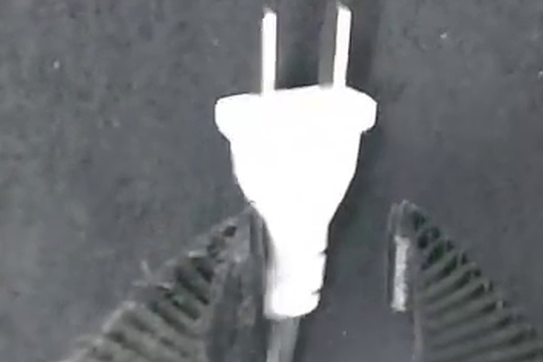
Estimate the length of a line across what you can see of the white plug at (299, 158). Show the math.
Actual size ≈ 2.1 cm
Edges: (234, 175), (358, 144)
Apparent size = √((358 − 234)² + (175 − 144)²) = 128 px
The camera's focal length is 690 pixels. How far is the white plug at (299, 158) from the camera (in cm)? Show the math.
Depth = focal length × actual size ÷ apparent size = 690 × 2.1 ÷ 128 = 11.3 cm
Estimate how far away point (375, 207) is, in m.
0.124
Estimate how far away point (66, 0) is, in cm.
11.3
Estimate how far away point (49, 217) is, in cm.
11.9
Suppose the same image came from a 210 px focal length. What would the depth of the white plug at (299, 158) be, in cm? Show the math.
Depth = focal length × actual size ÷ apparent size = 210 × 2.1 ÷ 128 = 3.4 cm
